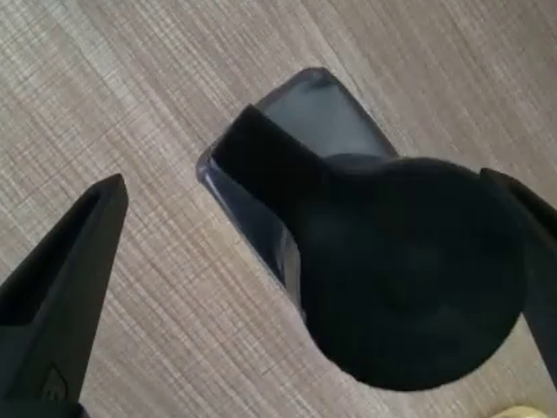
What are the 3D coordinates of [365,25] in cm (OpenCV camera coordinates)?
(3.4, -7.2, 17.3)

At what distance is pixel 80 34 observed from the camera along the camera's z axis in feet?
0.517

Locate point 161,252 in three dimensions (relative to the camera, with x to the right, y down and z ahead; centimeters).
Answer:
(-4.6, 1.7, 17.0)

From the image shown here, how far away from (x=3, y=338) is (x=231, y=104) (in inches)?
4.71

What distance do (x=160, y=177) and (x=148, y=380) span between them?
8.1 centimetres

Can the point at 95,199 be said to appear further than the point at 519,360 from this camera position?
No

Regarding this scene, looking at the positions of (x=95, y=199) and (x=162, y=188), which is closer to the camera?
(x=95, y=199)

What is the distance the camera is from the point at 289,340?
0.595 ft

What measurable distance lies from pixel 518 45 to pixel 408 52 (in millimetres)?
47

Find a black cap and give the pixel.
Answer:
(414, 272)

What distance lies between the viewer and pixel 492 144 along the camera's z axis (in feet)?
0.609

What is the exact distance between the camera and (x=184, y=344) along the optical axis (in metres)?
0.175

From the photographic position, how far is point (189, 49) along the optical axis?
164mm

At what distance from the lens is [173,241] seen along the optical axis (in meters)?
0.170

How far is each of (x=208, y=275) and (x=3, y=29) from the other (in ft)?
0.384

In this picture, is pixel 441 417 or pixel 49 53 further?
pixel 441 417

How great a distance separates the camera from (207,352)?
0.177 m

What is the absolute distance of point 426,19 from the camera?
176mm
